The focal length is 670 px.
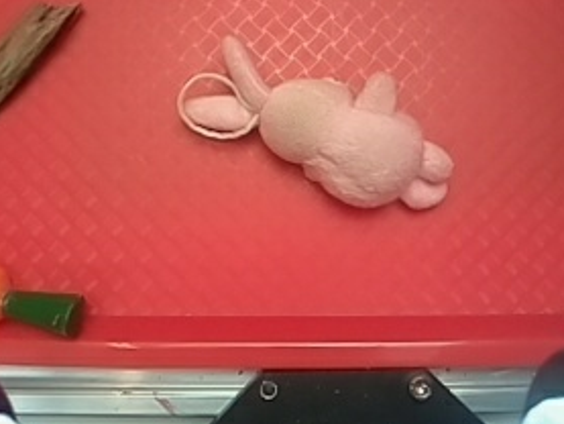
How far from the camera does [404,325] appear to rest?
28.1 centimetres

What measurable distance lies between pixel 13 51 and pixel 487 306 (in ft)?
0.743

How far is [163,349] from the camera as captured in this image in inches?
10.61

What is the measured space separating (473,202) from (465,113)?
38mm

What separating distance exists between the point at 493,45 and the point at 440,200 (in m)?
0.072

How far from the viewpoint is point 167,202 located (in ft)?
0.927

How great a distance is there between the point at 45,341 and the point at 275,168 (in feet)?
0.387

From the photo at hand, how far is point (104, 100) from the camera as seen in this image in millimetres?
282

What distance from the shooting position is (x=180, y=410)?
285 mm

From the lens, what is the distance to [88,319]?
0.913 ft

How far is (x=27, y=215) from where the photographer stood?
28.0cm

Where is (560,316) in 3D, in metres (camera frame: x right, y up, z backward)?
(0.117, -0.044, -0.287)

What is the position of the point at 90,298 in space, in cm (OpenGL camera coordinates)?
(-8.0, -3.7, -28.0)

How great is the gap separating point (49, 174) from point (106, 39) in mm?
63

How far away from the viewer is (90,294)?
0.280 metres

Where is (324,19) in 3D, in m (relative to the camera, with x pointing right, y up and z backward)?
(0.019, 0.083, -0.286)

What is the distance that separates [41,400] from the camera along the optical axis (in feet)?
0.929

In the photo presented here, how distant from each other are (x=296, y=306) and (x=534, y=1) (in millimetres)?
168
